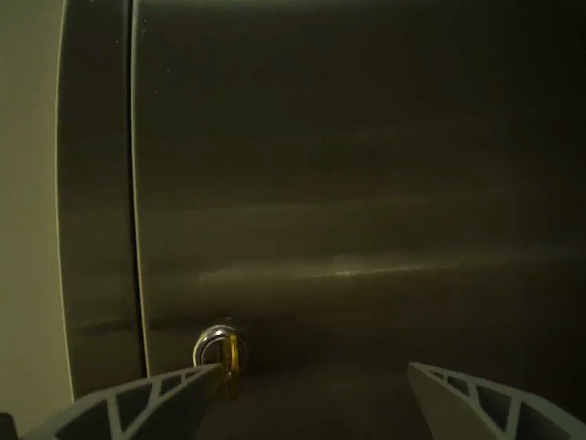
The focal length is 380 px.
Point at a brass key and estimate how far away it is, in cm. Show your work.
Location: (230, 365)
Endpoints: (229, 334), (232, 400)
Span in the image = √((232 - 229)² + (400 - 334)²) = 66 px
True span ≈ 2.5 cm
Depth = focal length × true span / span in the image = 380 × 2.5 / 66 = 14.4 cm
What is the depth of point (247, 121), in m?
0.144
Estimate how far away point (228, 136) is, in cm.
14.2
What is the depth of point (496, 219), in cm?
18.5
